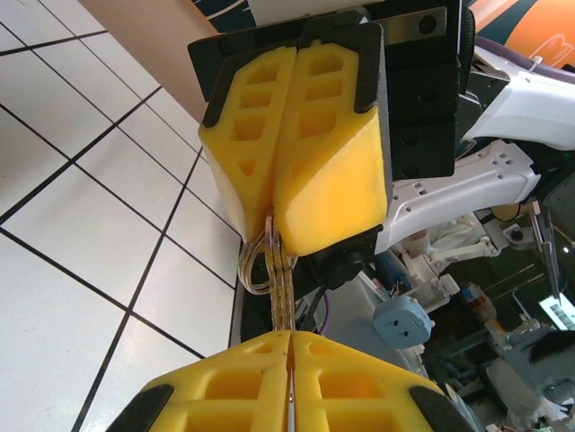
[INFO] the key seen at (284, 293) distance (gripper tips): 1.4 centimeters
